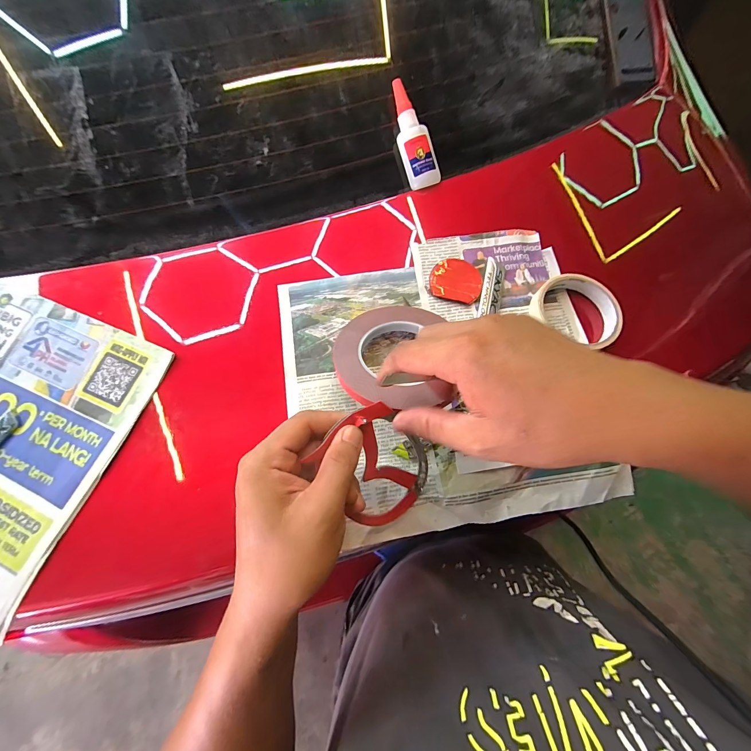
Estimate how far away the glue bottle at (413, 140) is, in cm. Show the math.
Opposite edges: (394, 79), (425, 188)
Actual span ≈ 13.2 cm
Span in pixels = √((425 - 394)² + (188 - 79)²) = 113 px
Focal length ≈ 330 px
Distance from the camera = focal length × actual span / span in pixels = 330 × 13.2 / 113 = 38.5 cm
